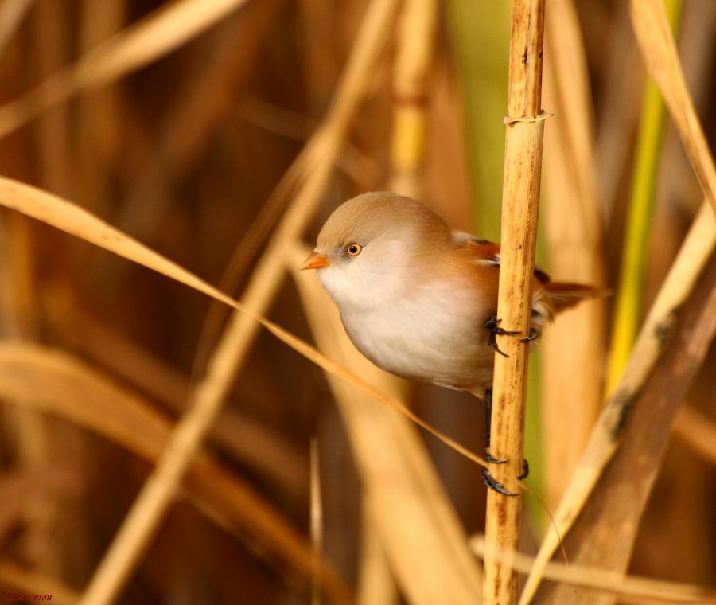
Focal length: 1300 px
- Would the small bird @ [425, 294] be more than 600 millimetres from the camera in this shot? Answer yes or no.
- No.
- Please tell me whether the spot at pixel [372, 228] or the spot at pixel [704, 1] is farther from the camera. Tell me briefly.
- The spot at pixel [704, 1] is farther.
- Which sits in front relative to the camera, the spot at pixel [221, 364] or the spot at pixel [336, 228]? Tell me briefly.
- the spot at pixel [336, 228]
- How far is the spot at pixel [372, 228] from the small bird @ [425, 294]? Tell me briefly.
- Looks like 21 millimetres.
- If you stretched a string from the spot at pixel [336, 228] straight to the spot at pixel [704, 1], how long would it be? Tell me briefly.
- Around 207 millimetres.
